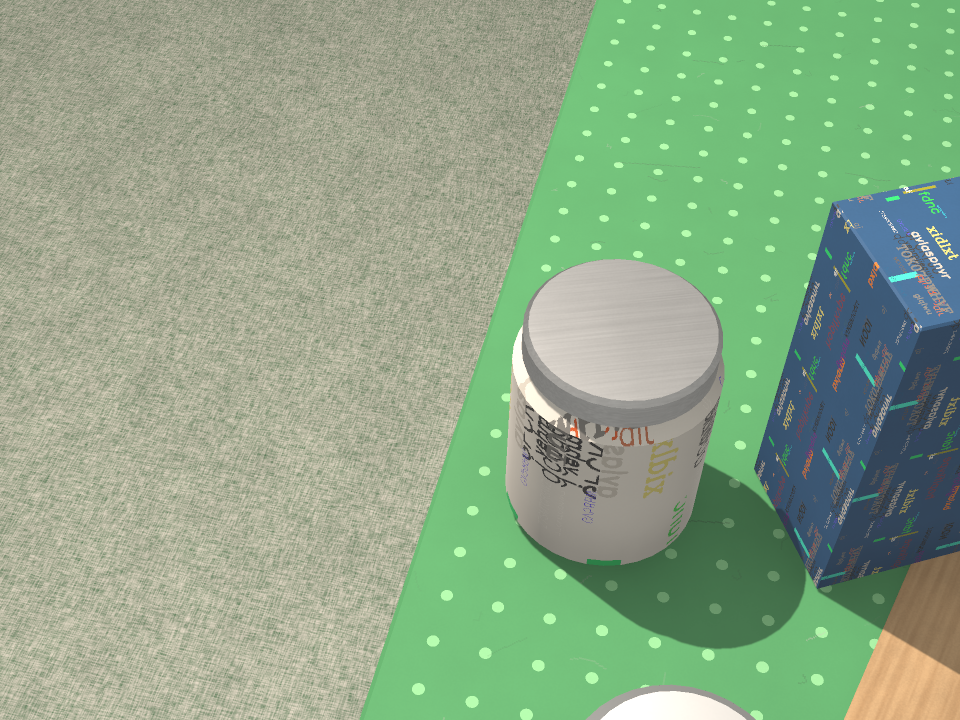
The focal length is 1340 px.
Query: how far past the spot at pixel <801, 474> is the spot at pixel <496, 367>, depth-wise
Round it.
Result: 3 inches.
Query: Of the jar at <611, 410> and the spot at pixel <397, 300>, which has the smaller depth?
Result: The jar at <611, 410>.
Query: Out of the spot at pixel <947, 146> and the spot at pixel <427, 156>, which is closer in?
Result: The spot at pixel <947, 146>.
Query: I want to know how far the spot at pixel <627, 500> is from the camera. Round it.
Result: 20 inches.
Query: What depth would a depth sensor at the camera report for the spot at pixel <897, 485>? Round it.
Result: 20 inches.
